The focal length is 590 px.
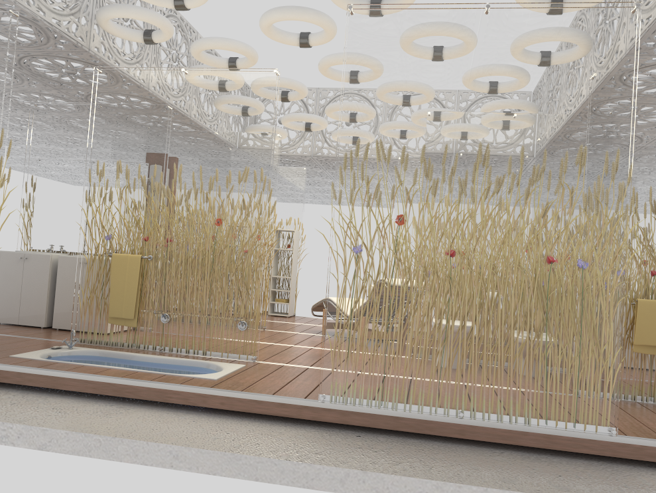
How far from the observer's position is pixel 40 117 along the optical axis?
7044 mm

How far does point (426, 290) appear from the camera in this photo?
3.70m

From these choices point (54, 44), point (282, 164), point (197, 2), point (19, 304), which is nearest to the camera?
point (197, 2)

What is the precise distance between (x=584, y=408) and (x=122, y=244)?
405cm

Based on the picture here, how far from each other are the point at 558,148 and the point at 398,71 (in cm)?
110

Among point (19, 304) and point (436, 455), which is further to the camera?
point (19, 304)

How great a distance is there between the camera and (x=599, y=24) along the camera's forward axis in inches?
142

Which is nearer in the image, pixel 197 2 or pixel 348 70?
pixel 348 70

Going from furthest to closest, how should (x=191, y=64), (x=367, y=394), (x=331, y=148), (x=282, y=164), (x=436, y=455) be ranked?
(x=282, y=164), (x=331, y=148), (x=191, y=64), (x=367, y=394), (x=436, y=455)

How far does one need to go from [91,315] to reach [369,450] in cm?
322

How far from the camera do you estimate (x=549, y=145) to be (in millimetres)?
3617

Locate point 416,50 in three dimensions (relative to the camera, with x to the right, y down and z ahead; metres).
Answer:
(0.57, -1.26, 3.79)

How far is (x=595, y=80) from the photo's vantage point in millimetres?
3590

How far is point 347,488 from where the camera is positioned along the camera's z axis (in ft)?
10.0

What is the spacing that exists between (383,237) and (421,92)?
955 millimetres

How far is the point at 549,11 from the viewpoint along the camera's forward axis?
3658mm

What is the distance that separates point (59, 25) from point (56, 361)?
299cm

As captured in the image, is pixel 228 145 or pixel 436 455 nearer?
pixel 436 455

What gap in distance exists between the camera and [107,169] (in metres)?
5.49

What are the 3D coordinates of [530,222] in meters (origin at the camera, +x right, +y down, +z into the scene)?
(1.24, -0.14, 3.61)

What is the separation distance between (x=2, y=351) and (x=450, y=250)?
144 inches

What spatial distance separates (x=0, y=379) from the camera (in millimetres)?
4203

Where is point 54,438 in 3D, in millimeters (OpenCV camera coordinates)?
(-1564, 1099, 3352)
